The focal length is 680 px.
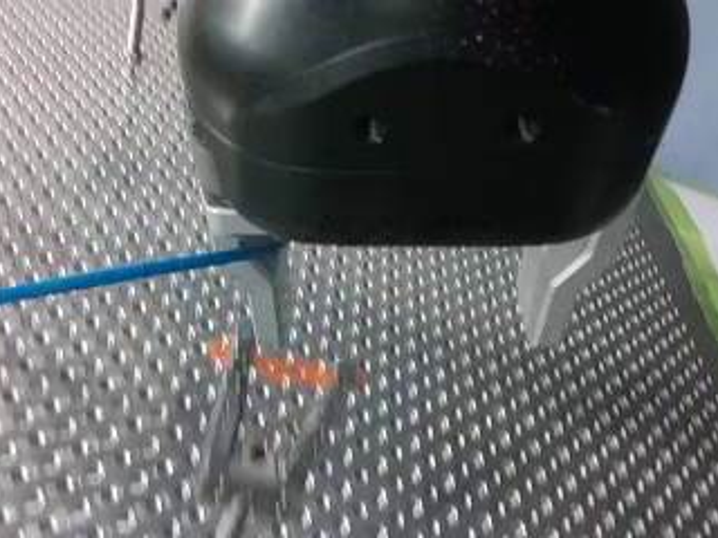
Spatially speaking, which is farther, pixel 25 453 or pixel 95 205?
pixel 95 205

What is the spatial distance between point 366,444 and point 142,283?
168 mm

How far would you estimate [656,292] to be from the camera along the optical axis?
0.619 meters

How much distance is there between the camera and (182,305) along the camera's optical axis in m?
0.415

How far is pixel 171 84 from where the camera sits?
0.616 meters

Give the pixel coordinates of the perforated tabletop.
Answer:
(41, 124)

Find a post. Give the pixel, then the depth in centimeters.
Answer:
[247, 471], 34.3 centimeters

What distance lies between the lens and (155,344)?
1.264 ft

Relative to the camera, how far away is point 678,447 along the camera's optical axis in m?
0.466

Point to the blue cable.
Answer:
(41, 288)

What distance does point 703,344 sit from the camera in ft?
1.895

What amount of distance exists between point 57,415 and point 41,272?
0.338 feet

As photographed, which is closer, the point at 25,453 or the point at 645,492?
the point at 25,453

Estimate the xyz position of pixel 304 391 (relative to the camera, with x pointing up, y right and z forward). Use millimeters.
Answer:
(-71, -32, 394)

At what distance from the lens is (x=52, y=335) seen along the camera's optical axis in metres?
0.367

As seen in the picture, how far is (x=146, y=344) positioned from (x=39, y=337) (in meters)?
0.055

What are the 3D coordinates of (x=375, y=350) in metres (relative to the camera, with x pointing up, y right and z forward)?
(-0.053, 0.011, 0.440)

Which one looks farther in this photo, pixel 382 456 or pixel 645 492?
pixel 645 492

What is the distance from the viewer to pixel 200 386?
0.373 meters

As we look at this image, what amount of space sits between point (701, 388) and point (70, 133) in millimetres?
515
